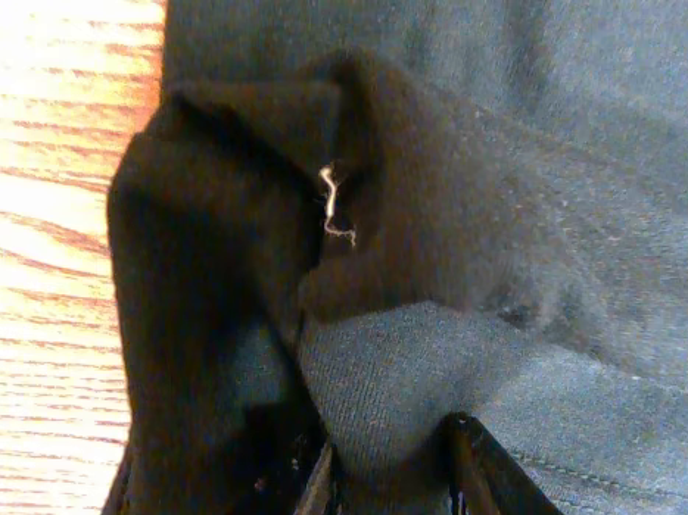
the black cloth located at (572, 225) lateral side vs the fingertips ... right
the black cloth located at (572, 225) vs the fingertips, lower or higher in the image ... higher
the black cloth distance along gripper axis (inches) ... 1
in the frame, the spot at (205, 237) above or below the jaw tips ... above
